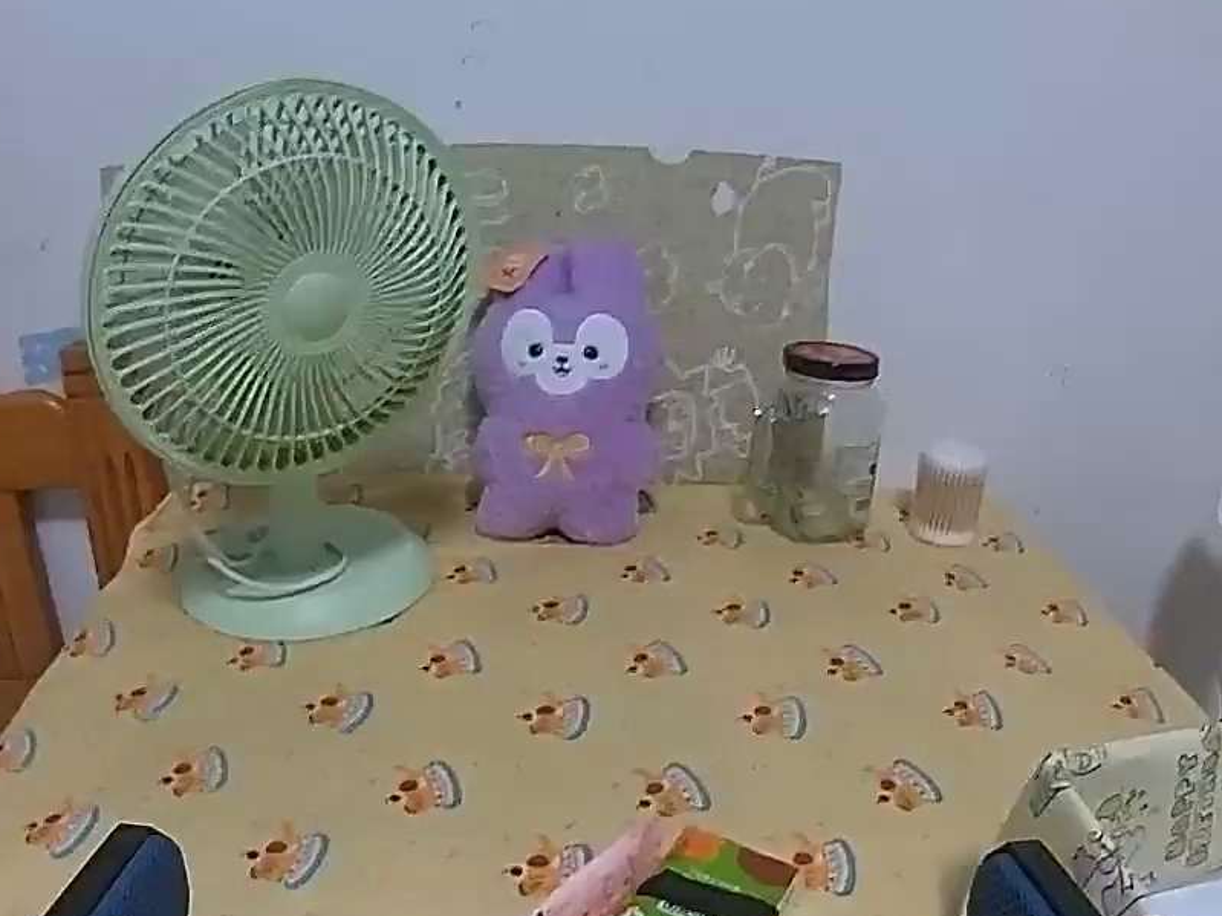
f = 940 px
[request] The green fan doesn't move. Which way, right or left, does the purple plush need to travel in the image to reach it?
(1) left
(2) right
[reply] (1)
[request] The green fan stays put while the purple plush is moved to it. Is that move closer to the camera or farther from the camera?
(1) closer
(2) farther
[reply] (1)
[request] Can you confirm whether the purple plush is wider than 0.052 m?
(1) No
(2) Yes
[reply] (2)
